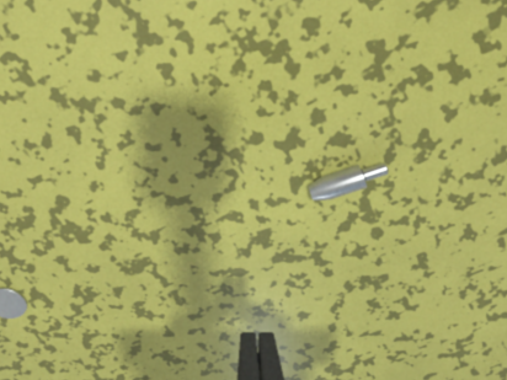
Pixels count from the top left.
> Along the tool's pointing axis, how far past the tip is the coin in m?
About 0.081 m.
> Sideways adjustment for the plug in m?
0.042 m to the right.
> In the photo, does the coin appear to the left of the hand? Write 1 for yes and 0 for no.
1
> How far ahead of the fingertips, along the gripper's axis, is the plug in m?
About 0.075 m.
